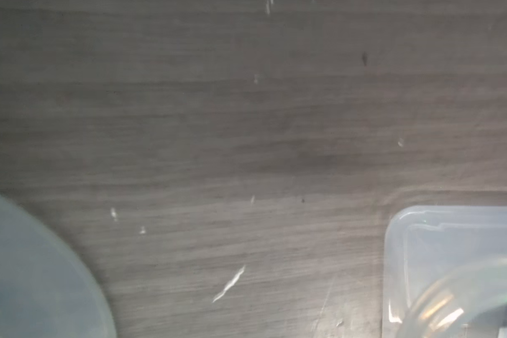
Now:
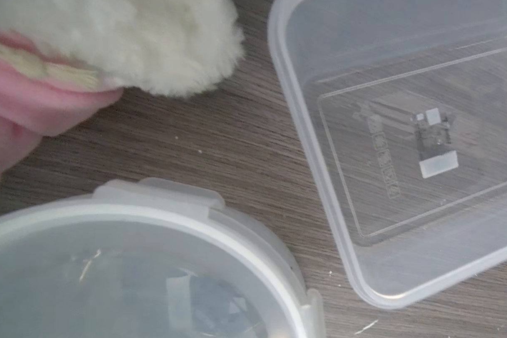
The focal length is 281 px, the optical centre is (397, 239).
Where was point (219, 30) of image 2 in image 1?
out of view
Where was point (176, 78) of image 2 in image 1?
out of view
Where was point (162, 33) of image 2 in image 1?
out of view
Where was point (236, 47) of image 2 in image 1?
out of view
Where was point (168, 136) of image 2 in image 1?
out of view
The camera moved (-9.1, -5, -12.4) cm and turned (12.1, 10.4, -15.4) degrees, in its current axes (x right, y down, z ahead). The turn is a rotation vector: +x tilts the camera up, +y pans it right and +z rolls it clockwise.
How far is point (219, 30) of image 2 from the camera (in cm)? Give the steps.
Same point in image 1: out of view, so can't triangulate
Depth by eye ≈ 13.8 cm
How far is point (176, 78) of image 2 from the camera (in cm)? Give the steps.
Same point in image 1: out of view, so can't triangulate
Depth by eye ≈ 13.8 cm
